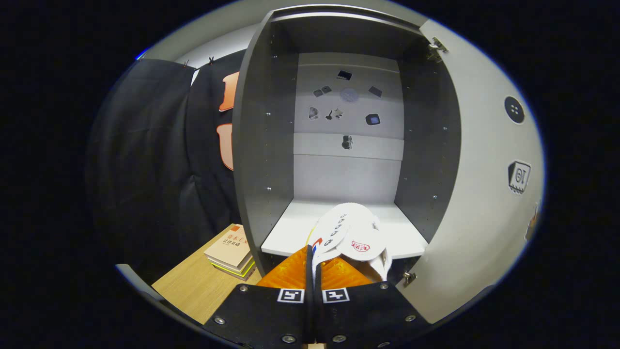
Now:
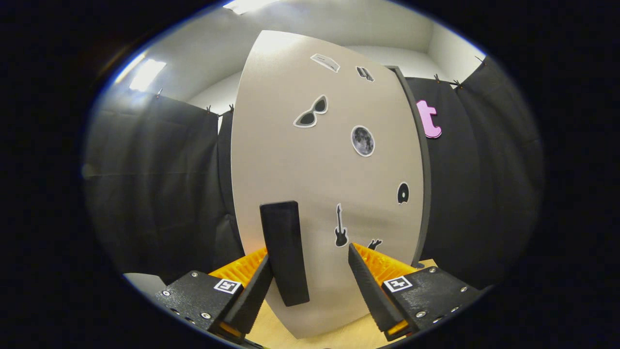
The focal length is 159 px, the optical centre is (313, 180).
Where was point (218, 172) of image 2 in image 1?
[184, 126]
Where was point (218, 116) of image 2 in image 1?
[194, 70]
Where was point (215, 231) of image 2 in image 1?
[178, 197]
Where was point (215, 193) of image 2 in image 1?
[179, 150]
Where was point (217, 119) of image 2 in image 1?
[193, 72]
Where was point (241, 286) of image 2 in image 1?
on the gripper
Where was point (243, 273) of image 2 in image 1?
moved
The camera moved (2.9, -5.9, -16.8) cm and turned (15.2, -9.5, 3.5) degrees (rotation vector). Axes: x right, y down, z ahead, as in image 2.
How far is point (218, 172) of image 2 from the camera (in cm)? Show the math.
In image 1: (184, 126)
Lens distortion: too large to triangulate
Depth ≈ 107.2 cm
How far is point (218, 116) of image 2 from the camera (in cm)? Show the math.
In image 1: (194, 70)
Lens distortion: too large to triangulate
Depth ≈ 110.9 cm
